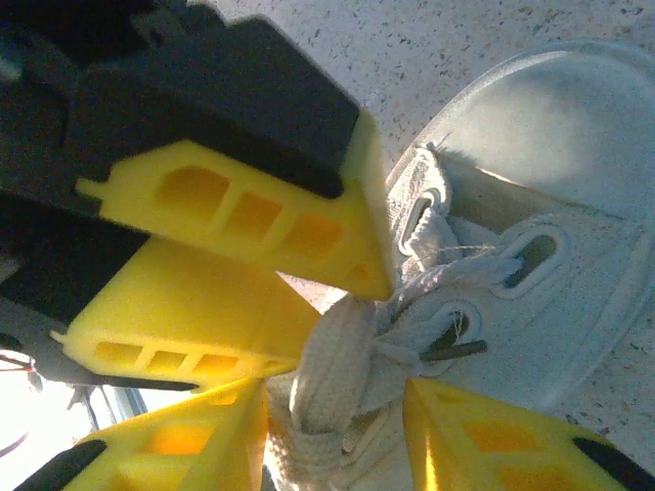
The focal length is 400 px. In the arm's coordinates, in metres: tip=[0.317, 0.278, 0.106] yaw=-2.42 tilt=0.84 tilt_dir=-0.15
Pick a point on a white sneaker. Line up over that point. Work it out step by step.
White sneaker: pixel (533, 168)
Where the gripper would land: (339, 397)
Error right in the image ≈ 0.040 m
Error up in the image ≈ 0.059 m
Image right, in the arm's axes = (cos(yaw), sin(yaw)) = (cos(-2.42), sin(-2.42)) = (-0.751, -0.661)
Image up, in the arm's axes = (-sin(yaw), cos(yaw)) = (0.661, -0.751)
Move = error right × image right + error up × image up = 0.040 × (-0.751, -0.661) + 0.059 × (0.661, -0.751) = (0.009, -0.071) m
Target = tip + move = (0.317, 0.278) + (0.009, -0.071) = (0.326, 0.207) m
Length of the move = √(0.009² + (-0.071)²) = 0.072 m
Lined up before moving (within 0.02 m)? 0.072 ≥ 0.02, so no
